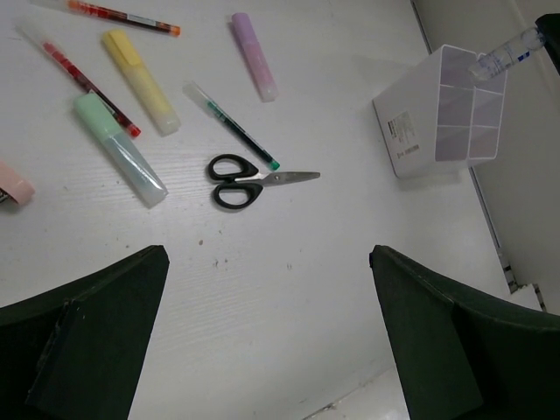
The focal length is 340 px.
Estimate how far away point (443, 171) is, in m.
0.604
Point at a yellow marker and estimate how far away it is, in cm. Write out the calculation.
Position in the image: (121, 50)
Edge pixels: (109, 31), (173, 131)
Size in pixels = √((173 − 109)² + (131 − 31)²) = 119 px
Real size ≈ 11.7 cm
Distance from the camera = focal length × real size ÷ size in pixels = 340 × 11.7 ÷ 119 = 33.4 cm
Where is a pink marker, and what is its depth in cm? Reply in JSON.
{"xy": [246, 34], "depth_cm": 43.9}
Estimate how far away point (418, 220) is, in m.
0.551
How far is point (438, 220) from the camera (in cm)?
58.1
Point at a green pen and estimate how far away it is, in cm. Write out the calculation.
Position in the image: (191, 89)
Edge pixels: (186, 84), (276, 170)
Size in pixels = √((276 − 186)² + (170 − 84)²) = 124 px
Real size ≈ 14.3 cm
Distance from the camera = focal length × real size ÷ size in pixels = 340 × 14.3 ÷ 124 = 39.2 cm
